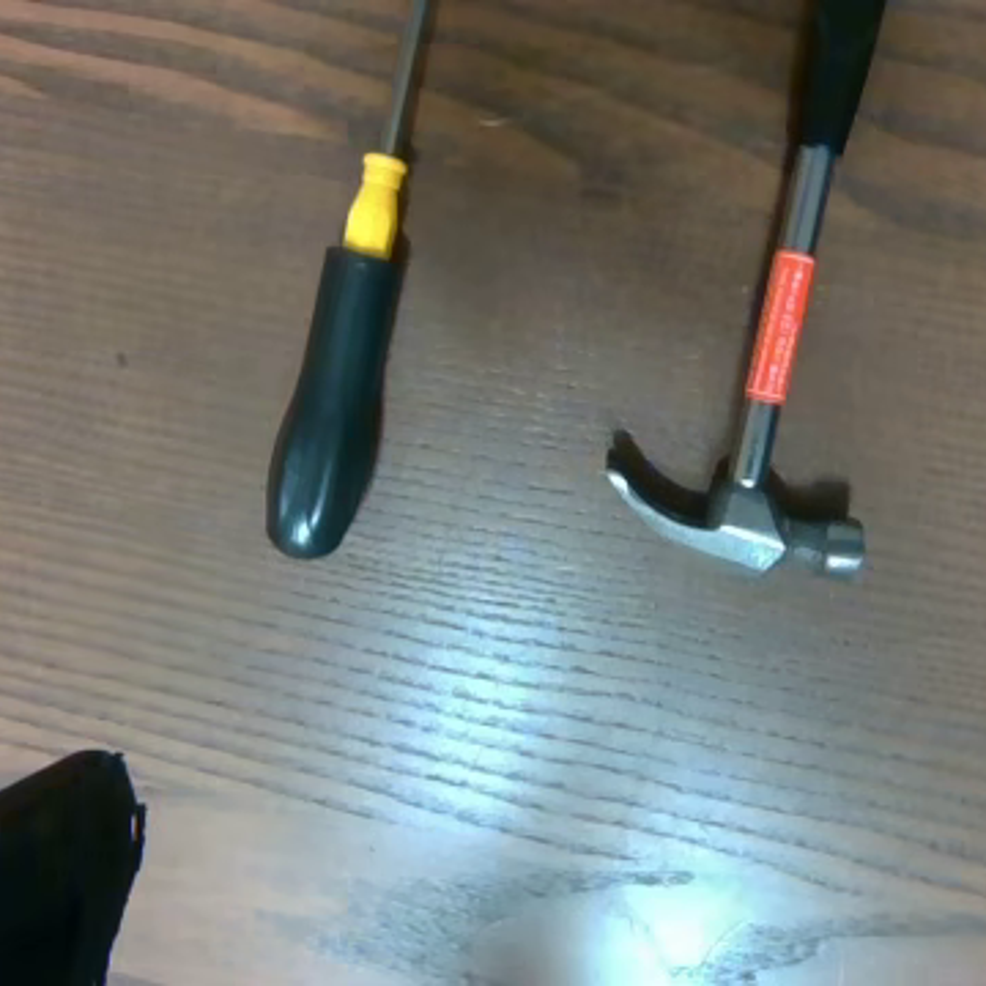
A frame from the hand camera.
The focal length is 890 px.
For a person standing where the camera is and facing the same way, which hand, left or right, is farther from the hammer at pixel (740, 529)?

left

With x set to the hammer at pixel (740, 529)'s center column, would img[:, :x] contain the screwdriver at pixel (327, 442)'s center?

yes

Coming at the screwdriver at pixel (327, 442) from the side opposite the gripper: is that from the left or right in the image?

left

